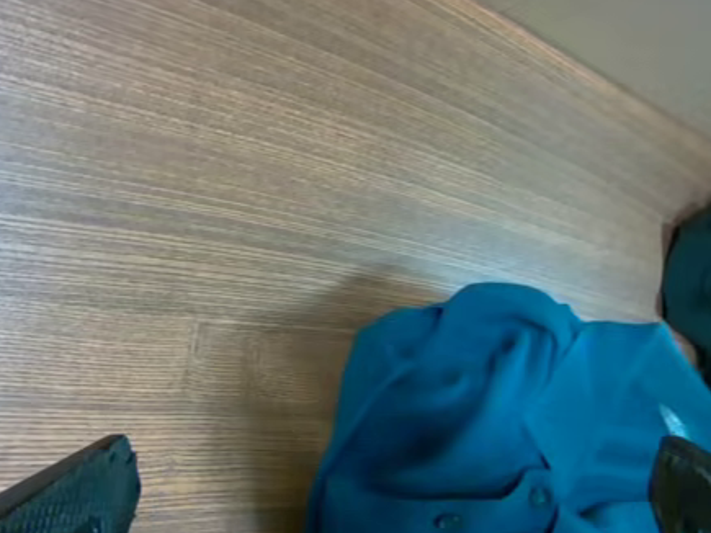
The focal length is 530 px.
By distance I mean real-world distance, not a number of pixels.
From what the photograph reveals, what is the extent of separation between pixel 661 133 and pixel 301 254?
42.9 centimetres

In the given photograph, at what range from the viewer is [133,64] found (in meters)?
0.298

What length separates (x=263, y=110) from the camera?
1.085 feet

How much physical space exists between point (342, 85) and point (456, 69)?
104mm

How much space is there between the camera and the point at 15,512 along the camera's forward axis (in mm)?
69

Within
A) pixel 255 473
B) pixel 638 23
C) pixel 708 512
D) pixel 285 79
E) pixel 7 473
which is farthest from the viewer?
pixel 638 23

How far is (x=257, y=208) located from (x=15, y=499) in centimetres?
26.2

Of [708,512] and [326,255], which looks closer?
[708,512]

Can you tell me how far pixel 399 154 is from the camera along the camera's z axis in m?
0.376

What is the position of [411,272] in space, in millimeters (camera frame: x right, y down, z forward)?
(40, 4, 374)

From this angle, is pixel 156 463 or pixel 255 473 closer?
pixel 156 463

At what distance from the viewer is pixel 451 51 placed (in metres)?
0.405

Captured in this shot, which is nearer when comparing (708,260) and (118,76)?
(118,76)

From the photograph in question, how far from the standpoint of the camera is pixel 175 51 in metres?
0.309

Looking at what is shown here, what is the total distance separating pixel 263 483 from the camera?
0.316m

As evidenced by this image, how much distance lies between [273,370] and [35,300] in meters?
0.128

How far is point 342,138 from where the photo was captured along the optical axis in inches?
13.99

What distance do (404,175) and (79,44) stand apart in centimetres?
20.6

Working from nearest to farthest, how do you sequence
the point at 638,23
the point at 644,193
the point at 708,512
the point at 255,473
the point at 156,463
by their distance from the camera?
the point at 708,512, the point at 156,463, the point at 255,473, the point at 638,23, the point at 644,193

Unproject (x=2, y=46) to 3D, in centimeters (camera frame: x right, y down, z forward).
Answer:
(-17.0, -10.6, 27.1)

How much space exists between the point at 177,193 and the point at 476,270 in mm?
221

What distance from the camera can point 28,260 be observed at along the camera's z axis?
269mm

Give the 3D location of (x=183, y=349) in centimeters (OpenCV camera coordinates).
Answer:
(-9.4, 4.6, 30.0)
